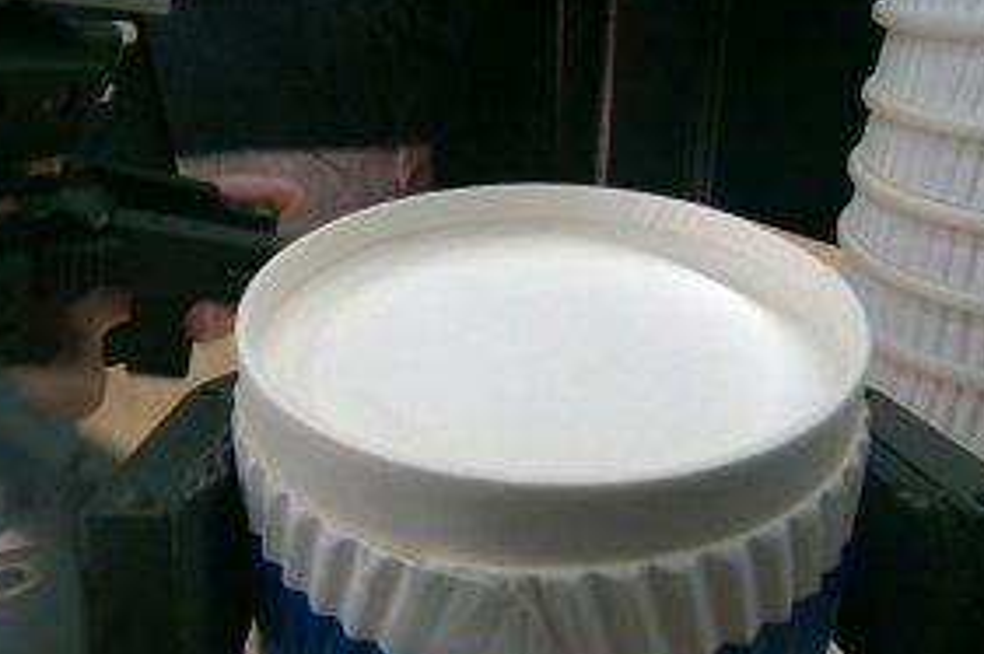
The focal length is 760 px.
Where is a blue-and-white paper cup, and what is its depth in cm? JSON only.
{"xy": [551, 400], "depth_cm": 6.9}
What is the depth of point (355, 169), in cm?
130.9
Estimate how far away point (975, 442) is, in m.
0.14
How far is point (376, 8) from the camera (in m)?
1.20
